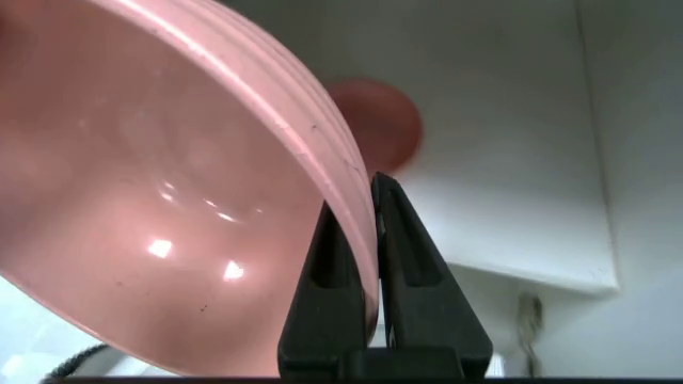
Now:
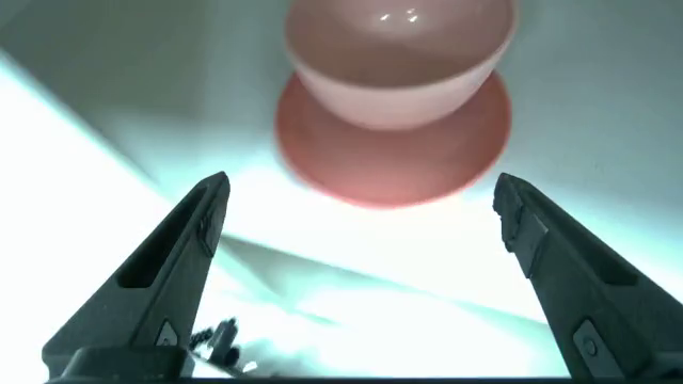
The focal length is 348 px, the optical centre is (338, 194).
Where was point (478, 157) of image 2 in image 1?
[393, 161]
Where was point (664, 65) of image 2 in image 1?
[512, 103]
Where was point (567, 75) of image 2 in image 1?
[454, 109]
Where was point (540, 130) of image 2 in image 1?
[435, 144]
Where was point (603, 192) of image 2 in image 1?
[470, 180]
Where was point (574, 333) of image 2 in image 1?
on the gripper
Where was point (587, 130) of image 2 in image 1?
[463, 143]
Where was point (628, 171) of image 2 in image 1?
[485, 167]
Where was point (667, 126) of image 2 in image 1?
[510, 140]
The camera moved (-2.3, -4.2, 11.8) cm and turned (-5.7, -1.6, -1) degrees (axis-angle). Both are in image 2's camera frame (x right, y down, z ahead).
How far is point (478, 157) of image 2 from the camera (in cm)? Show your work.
Match in image 1: (393, 161)
Lens distortion: small
Corrected for the turn = (393, 161) rotated by (5.7, 1.6, 1) degrees = (405, 126)
Disparity in x = 405 - 478 = -73 px
Pixels from centre = 405 - 338 = 67 px
Depth = (focal length · move right - pixels from centre · move ahead) / disparity = (348 · (-2.3) - 67 · 11.8) / (-73) = (-800.4 - 790.6) / (-73) = -1591 / (-73) = 21.8 cm
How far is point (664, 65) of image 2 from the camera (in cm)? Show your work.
Match in image 1: (512, 103)
Lens distortion: small
Corrected for the turn = (512, 103) rotated by (5.7, 1.6, 1) degrees = (532, 67)
Disparity in x = 532 - 664 = -132 px
Pixels from centre = 532 - 338 = 194 px
Depth = (focal length · move right - pixels from centre · move ahead) / disparity = (348 · (-2.3) - 194 · 11.8) / (-132) = (-800.4 - 2289.2) / (-132) = -3089.6 / (-132) = 23.4 cm
